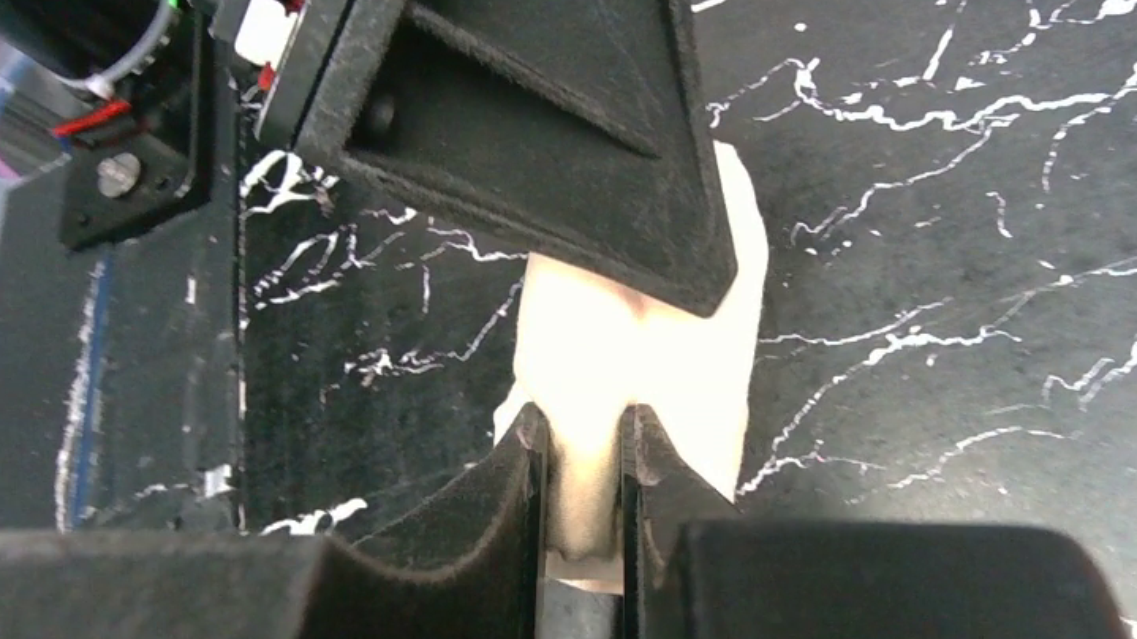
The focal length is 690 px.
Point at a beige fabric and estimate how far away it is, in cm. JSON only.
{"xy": [612, 353], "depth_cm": 13.8}
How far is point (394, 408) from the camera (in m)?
0.206
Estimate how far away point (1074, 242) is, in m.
0.163
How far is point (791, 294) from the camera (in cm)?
18.0
